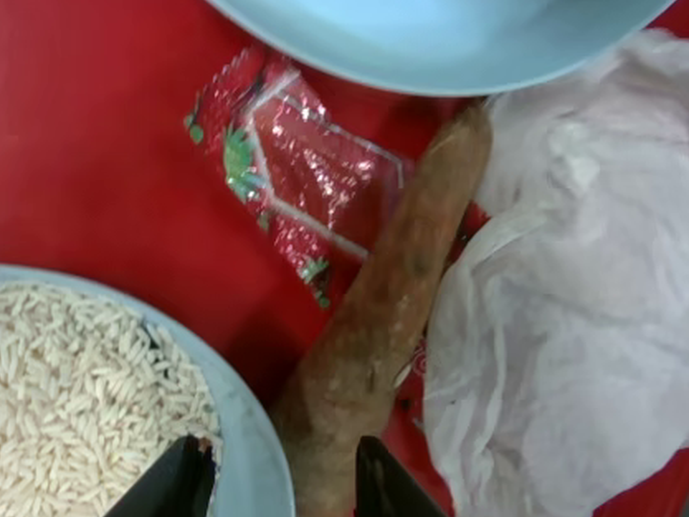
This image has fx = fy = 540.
From the camera's point of view, is the spot at (488, 161) or the spot at (10, 275) farther away?

The spot at (488, 161)

As seen in the photo, which lies farther from the camera: the spot at (99, 129) or the spot at (645, 151)?

The spot at (645, 151)

Work out how far the spot at (413, 38) is from the camera's viewpoint. Use inches.

5.7 inches

What depth would a depth sensor at the camera report for the spot at (128, 369), in inches?

5.2 inches

Tell me how far into the scene the spot at (387, 222) sits, measured from the camera. Use inches.

6.0 inches

